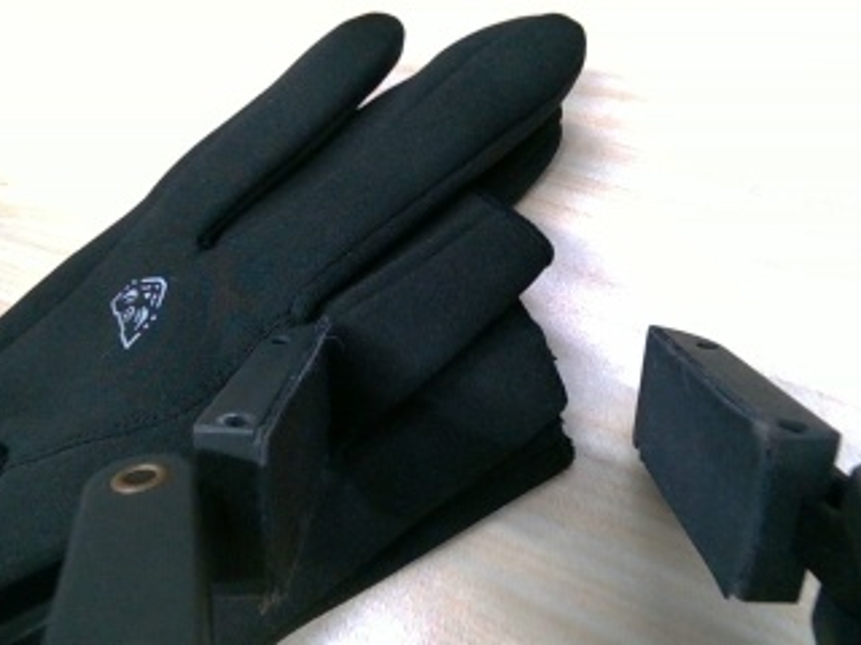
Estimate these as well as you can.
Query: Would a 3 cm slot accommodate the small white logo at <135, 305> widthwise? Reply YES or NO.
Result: YES
